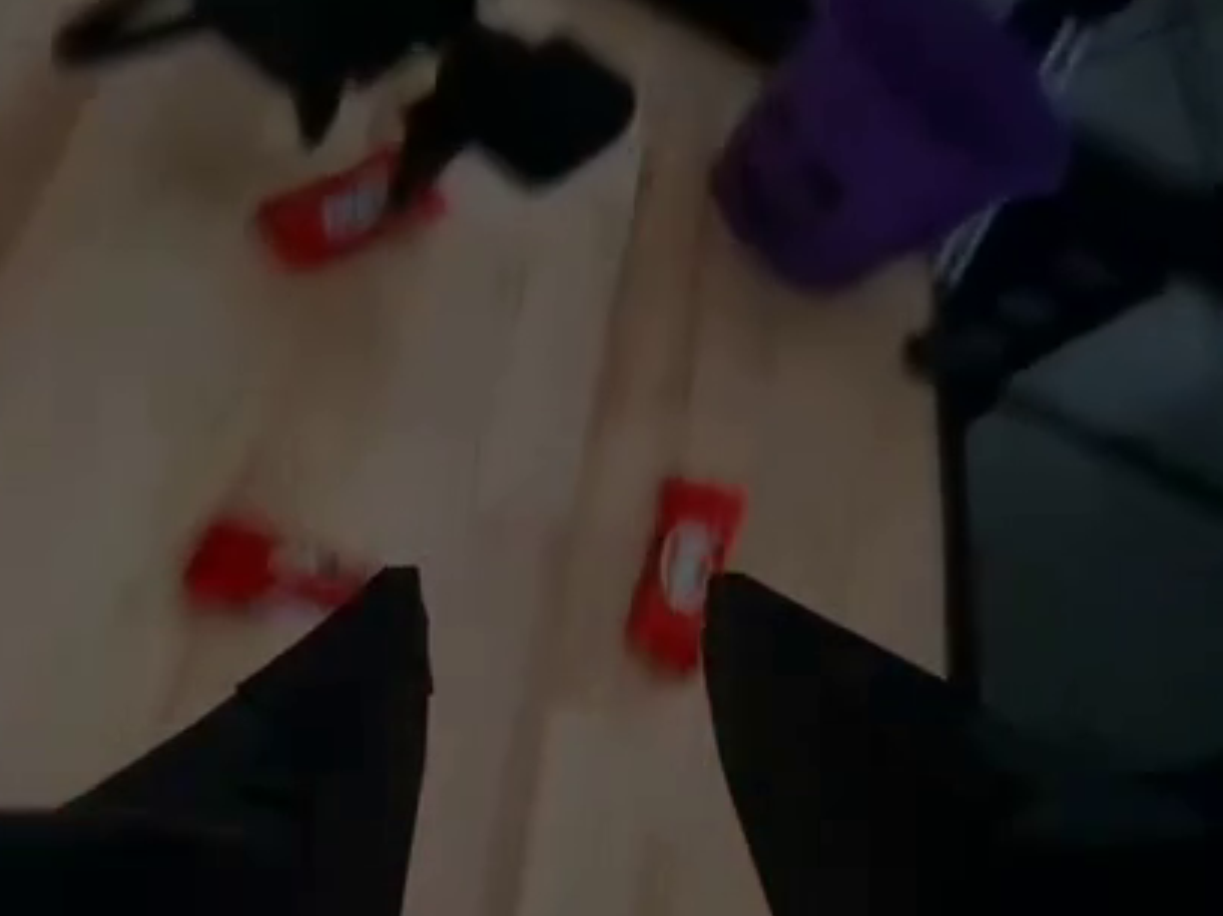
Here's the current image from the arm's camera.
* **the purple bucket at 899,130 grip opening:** 12 centimeters
